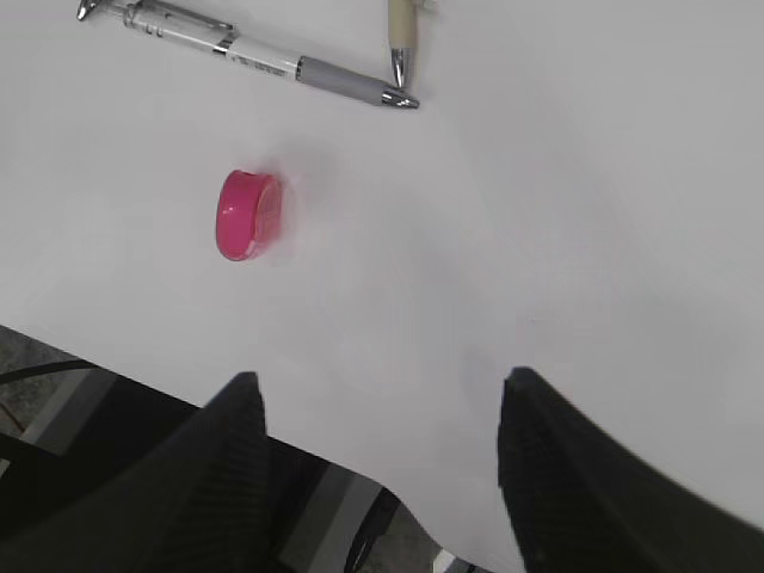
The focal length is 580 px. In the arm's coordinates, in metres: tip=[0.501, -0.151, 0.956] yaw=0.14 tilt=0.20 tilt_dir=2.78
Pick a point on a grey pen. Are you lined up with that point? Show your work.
Grey pen: pixel (257, 54)
Where the gripper would land: (433, 203)
Offset right in the picture ≈ -0.082 m
Offset up in the picture ≈ 0.066 m
Picture right, in the arm's axes = (cos(yaw), sin(yaw)) = (cos(0.14), sin(0.14)) = (0.990, 0.140)
Picture up, in the arm's axes = (-sin(yaw), cos(yaw)) = (-0.140, 0.990)
Move = offset right × picture right + offset up × picture up = -0.082 × (0.990, 0.140) + 0.066 × (-0.140, 0.990) = (-0.090, 0.054) m
Goal = tip + move = (0.501, -0.151) + (-0.090, 0.054) = (0.411, -0.097) m
Length of the move = √((-0.090)² + 0.054²) = 0.105 m
Lined up (within 0.02 m)? 0.105 ≥ 0.02, so no
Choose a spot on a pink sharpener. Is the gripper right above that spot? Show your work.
Pink sharpener: pixel (247, 215)
Where the gripper would land: (433, 203)
Offset right in the picture ≈ -0.080 m
Offset up in the picture ≈ -0.001 m
Picture right, in the arm's axes = (cos(yaw), sin(yaw)) = (cos(0.14), sin(0.14)) = (0.990, 0.140)
Picture up, in the arm's axes = (-sin(yaw), cos(yaw)) = (-0.140, 0.990)
Move = offset right × picture right + offset up × picture up = -0.080 × (0.990, 0.140) + (-0.001) × (-0.140, 0.990) = (-0.079, -0.012) m
Goal = tip + move = (0.501, -0.151) + (-0.079, -0.012) = (0.422, -0.163) m
Length of the move = √((-0.079)² + (-0.012)²) = 0.080 m
Lined up (within 0.02 m)? 0.080 ≥ 0.02, so no
